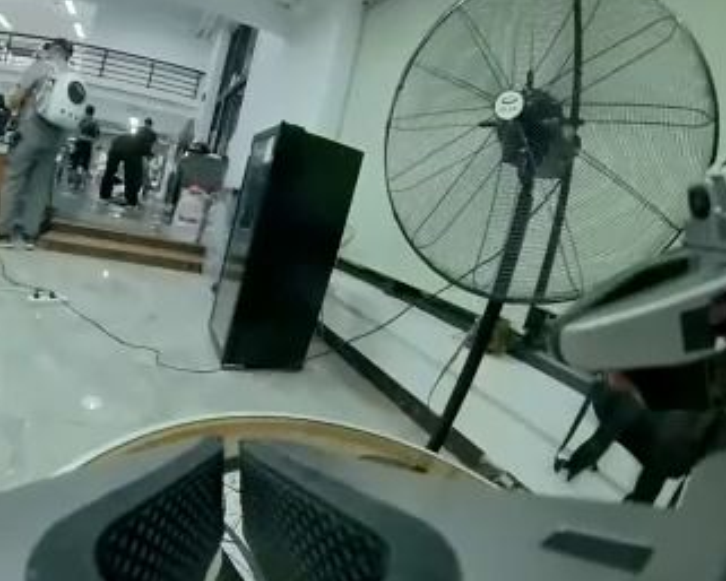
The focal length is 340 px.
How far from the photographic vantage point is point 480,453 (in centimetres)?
142.0

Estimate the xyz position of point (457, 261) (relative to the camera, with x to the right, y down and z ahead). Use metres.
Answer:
(0.243, -0.073, 0.910)

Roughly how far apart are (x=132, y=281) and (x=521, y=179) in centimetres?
233.3

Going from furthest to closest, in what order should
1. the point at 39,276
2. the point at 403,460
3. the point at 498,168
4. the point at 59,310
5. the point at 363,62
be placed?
the point at 363,62, the point at 39,276, the point at 59,310, the point at 498,168, the point at 403,460

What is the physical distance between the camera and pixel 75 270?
180.0 centimetres

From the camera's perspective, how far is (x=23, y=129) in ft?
4.845

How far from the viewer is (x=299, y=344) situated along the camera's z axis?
1.636 meters

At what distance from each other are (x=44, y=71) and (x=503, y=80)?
280.9 centimetres

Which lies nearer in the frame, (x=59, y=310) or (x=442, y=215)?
(x=442, y=215)

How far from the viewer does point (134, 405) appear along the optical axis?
0.959 meters

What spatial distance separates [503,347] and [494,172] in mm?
980

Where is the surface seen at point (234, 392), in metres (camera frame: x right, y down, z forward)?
(-0.509, 0.433, 1.317)

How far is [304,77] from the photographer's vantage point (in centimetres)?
273.9

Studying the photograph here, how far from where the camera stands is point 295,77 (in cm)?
288.5

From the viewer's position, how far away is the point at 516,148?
79.4 centimetres

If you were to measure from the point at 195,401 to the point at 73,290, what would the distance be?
1203mm

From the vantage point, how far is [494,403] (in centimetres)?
141.4

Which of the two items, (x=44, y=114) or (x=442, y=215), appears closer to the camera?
(x=442, y=215)

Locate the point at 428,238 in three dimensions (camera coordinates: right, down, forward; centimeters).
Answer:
(17.9, -13.8, 95.5)

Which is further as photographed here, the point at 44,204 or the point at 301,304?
the point at 44,204

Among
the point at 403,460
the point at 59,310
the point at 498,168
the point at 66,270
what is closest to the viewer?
the point at 403,460

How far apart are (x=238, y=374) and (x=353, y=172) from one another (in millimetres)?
1046

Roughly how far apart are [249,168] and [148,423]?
1207mm
